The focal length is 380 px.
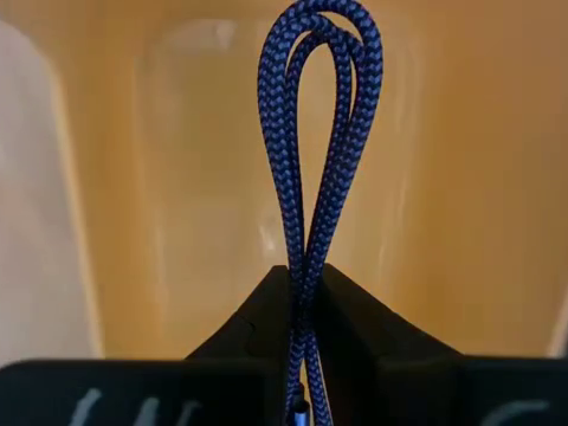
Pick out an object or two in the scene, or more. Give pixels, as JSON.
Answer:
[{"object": "bluish-purple cable", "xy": [318, 167]}]

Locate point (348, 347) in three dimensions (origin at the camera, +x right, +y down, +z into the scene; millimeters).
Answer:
(11, 24, 67)

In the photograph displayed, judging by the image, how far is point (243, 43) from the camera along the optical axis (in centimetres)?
14.4

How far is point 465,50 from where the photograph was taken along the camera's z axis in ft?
0.45

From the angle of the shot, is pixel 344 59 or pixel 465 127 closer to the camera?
pixel 344 59

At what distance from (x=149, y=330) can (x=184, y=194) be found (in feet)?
0.22

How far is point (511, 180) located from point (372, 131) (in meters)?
0.06

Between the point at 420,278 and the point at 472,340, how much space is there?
0.04m

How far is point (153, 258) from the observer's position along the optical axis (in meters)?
0.16

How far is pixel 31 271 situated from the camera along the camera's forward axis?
0.15m

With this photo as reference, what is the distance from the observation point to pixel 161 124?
0.15 m

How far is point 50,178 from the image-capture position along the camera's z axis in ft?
0.48

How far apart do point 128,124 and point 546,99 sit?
137 millimetres

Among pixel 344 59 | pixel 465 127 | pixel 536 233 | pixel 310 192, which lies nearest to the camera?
pixel 344 59

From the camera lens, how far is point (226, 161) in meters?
0.16

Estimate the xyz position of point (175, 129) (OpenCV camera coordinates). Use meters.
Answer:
(-0.043, -0.033, 0.149)

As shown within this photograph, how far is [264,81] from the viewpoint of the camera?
0.09 meters
